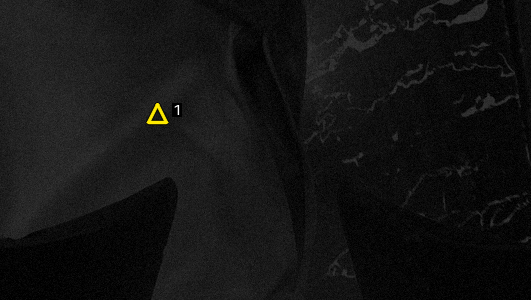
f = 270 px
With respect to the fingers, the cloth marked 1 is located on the left.
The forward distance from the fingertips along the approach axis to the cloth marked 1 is 5.2 centimetres.
